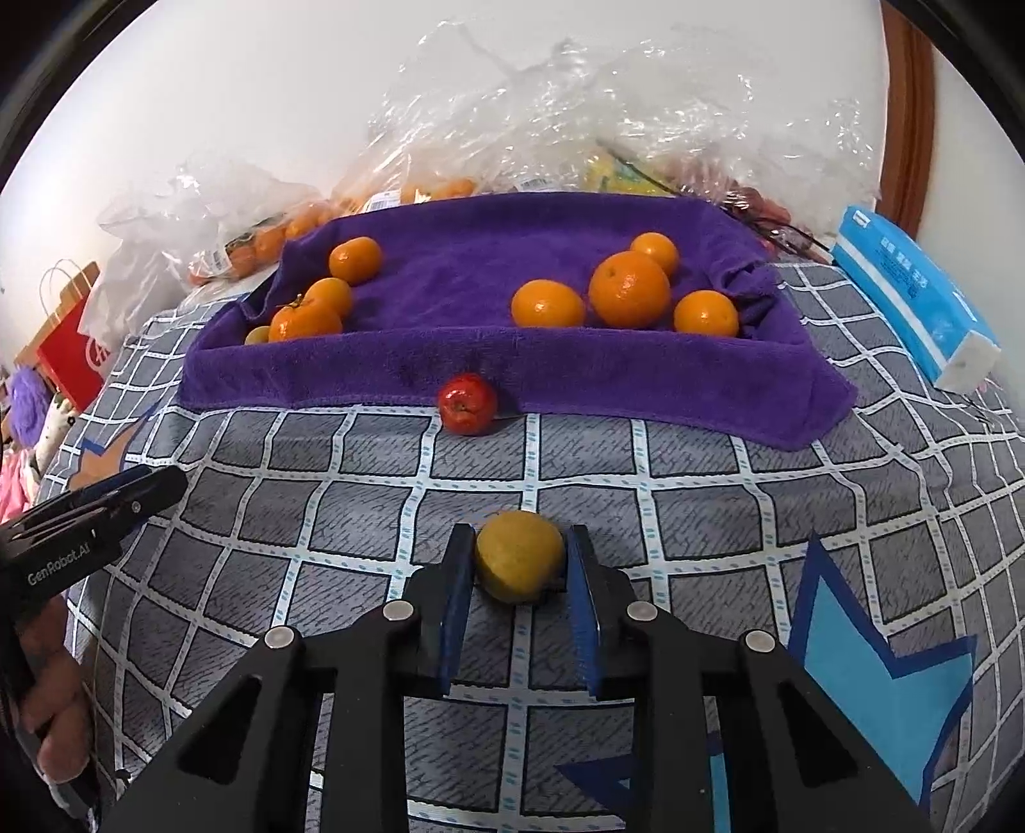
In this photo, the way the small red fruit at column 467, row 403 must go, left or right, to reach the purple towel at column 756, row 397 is right.
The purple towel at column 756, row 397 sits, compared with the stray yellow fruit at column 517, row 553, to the right in the photo.
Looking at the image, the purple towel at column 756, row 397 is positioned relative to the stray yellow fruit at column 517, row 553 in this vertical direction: up.
